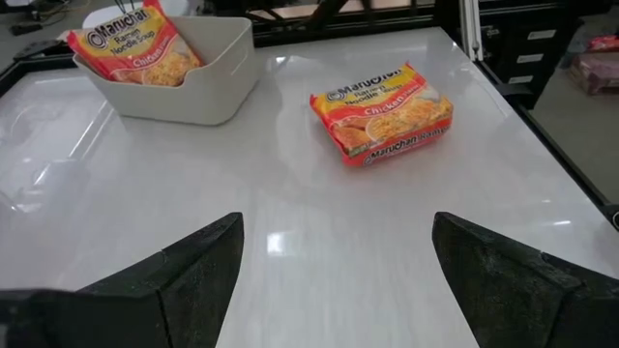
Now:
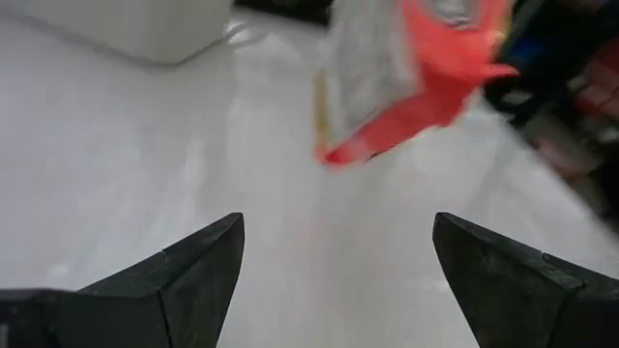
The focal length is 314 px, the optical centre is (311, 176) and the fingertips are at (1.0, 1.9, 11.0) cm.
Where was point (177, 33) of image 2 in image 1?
[222, 100]
